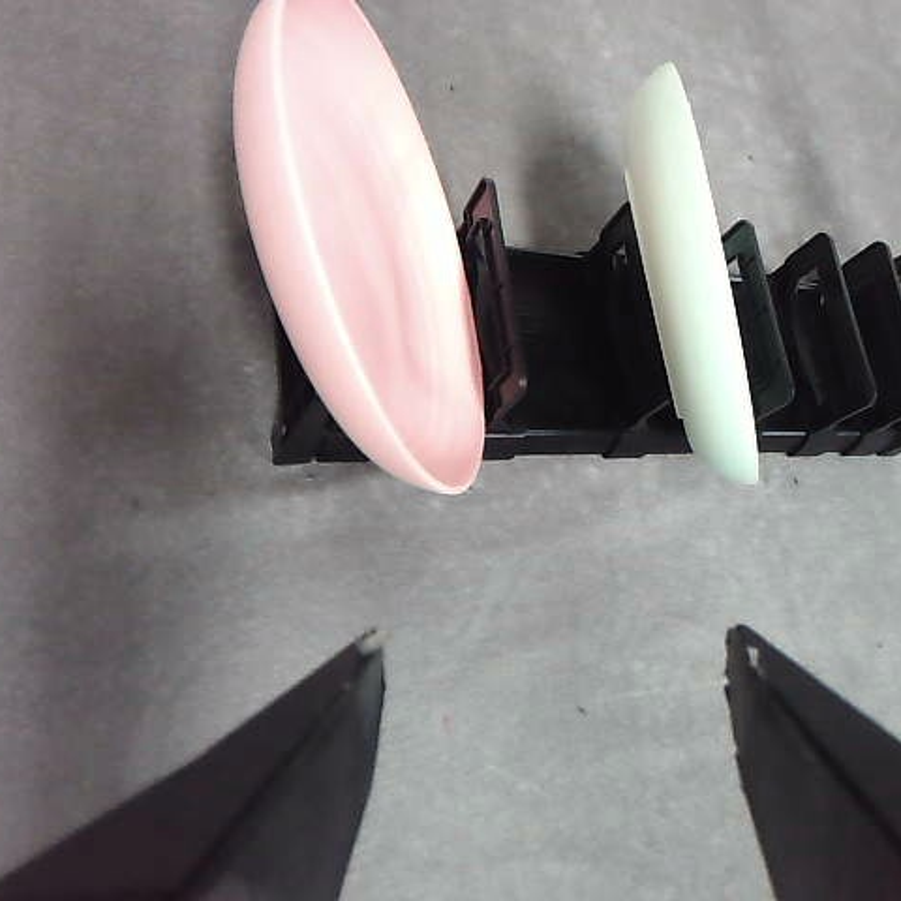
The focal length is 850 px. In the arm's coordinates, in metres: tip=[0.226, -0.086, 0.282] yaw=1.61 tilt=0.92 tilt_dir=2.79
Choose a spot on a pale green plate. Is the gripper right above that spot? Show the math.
Pale green plate: at (691, 282)
Where the gripper would land: (268, 802)
Gap right in the picture ≈ 0.110 m
Gap up in the picture ≈ 0.179 m
Picture right, in the arm's axes = (cos(yaw), sin(yaw)) = (cos(1.61), sin(1.61)) = (-0.039, 0.999)
Picture up, in the arm's axes = (-sin(yaw), cos(yaw)) = (-0.999, -0.039)
Move = gap right × picture right + gap up × picture up = 0.110 × (-0.039, 0.999) + 0.179 × (-0.999, -0.039) = (-0.183, 0.103) m
New position = tip + move = (0.226, -0.086) + (-0.183, 0.103) = (0.043, 0.017) m
Distance to move = √((-0.183)² + 0.103²) = 0.210 m
Lined up (within 0.02 m)? 0.210 ≥ 0.02, so no
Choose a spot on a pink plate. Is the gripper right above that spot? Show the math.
Pink plate: at (357, 246)
Where the gripper would land: (268, 802)
Gap right in the picture ≈ -0.008 m, ignoring height (the point only appears right of the landing spot because of the viewpoint)
Gap up in the picture ≈ 0.203 m
Picture right, in the arm's axes = (cos(yaw), sin(yaw)) = (cos(1.61), sin(1.61)) = (-0.039, 0.999)
Picture up, in the arm's axes = (-sin(yaw), cos(yaw)) = (-0.999, -0.039)
Move = gap right × picture right + gap up × picture up = -0.008 × (-0.039, 0.999) + 0.203 × (-0.999, -0.039) = (-0.202, -0.016) m
New position = tip + move = (0.226, -0.086) + (-0.202, -0.016) = (0.024, -0.102) m
Distance to move = √((-0.202)² + (-0.016)²) = 0.203 m
Lined up (within 0.02 m)? 0.203 ≥ 0.02, so no
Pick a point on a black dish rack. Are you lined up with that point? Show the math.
Black dish rack: at (828, 348)
Where the gripper would land: (268, 802)
Gap right in the picture ≈ 0.281 m
Gap up in the picture ≈ 0.256 m
Picture right, in the arm's axes = (cos(yaw), sin(yaw)) = (cos(1.61), sin(1.61)) = (-0.039, 0.999)
Picture up, in the arm's axes = (-sin(yaw), cos(yaw)) = (-0.999, -0.039)
Move = gap right × picture right + gap up × picture up = 0.281 × (-0.039, 0.999) + 0.256 × (-0.999, -0.039) = (-0.267, 0.271) m
New position = tip + move = (0.226, -0.086) + (-0.267, 0.271) = (-0.041, 0.185) m
Distance to move = √((-0.267)² + 0.271²) = 0.380 m
Lined up (within 0.02 m)? 0.380 ≥ 0.02, so no
